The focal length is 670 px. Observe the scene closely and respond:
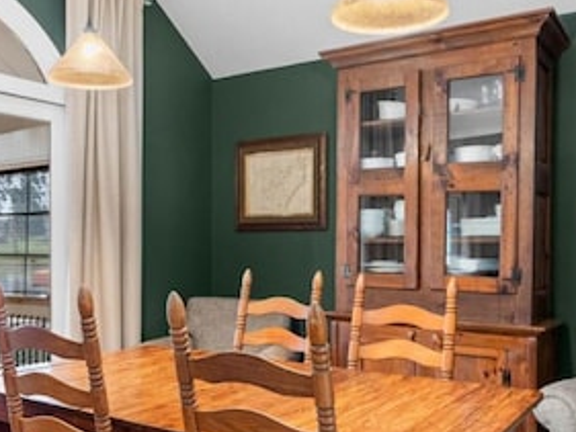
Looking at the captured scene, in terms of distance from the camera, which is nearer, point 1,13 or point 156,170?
point 1,13

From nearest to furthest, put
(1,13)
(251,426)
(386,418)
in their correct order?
(251,426) < (386,418) < (1,13)

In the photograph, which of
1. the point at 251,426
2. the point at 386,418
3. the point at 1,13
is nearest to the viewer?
the point at 251,426

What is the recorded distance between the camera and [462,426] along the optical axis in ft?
5.57

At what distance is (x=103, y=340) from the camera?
3860mm

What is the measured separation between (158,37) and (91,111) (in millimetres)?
917

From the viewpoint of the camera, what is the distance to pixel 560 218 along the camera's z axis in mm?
3625

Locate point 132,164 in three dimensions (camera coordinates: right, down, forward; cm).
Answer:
(-95, -30, 408)

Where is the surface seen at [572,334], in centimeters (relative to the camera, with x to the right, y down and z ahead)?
(147, 63, 355)

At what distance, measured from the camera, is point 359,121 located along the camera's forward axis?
3.77m

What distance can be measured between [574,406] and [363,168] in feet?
5.40

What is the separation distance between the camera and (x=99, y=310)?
3.83 metres

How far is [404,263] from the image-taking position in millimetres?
3589

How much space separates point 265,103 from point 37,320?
2076 mm

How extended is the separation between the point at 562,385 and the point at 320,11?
2.53m

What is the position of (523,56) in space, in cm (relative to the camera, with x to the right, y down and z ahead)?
(110, -74, 334)

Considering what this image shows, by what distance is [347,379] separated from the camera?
227 cm

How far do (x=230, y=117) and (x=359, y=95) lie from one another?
131 cm

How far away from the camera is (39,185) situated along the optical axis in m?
3.71

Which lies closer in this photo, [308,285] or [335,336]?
[335,336]

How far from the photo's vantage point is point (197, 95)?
480 cm

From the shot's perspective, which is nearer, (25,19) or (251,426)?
(251,426)

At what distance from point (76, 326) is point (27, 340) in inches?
77.1
